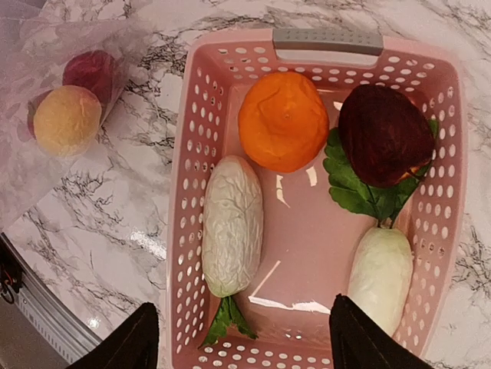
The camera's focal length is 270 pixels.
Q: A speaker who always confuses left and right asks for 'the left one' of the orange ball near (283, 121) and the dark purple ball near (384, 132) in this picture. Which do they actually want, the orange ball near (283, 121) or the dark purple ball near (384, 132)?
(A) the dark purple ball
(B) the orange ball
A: A
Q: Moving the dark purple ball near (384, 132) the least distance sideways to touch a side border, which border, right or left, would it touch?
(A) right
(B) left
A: A
